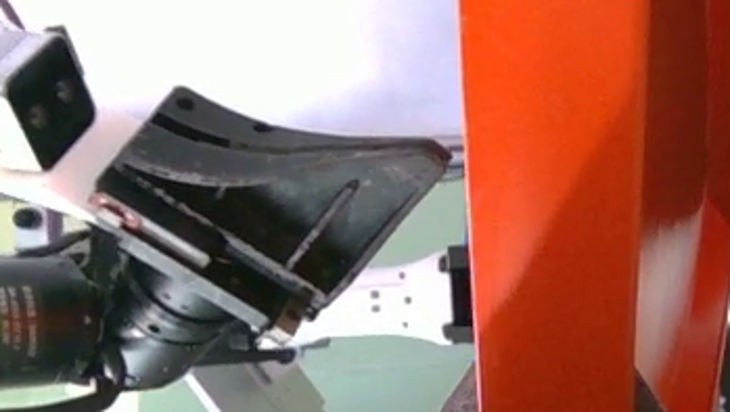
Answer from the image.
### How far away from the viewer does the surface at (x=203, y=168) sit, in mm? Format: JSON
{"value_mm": 374}

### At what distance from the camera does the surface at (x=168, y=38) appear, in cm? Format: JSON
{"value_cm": 85.3}

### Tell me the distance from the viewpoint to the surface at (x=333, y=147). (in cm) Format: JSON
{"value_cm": 37.2}

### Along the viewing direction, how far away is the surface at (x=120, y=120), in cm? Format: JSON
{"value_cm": 40.2}

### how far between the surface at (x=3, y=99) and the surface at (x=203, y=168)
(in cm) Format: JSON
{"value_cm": 7.0}

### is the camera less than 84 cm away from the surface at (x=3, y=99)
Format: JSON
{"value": true}

